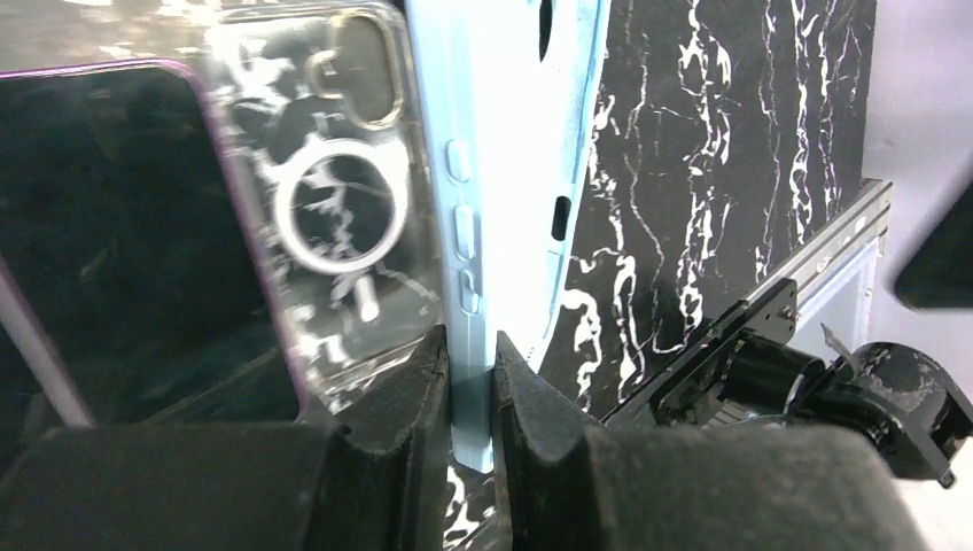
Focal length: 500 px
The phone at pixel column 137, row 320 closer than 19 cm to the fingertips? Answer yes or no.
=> Yes
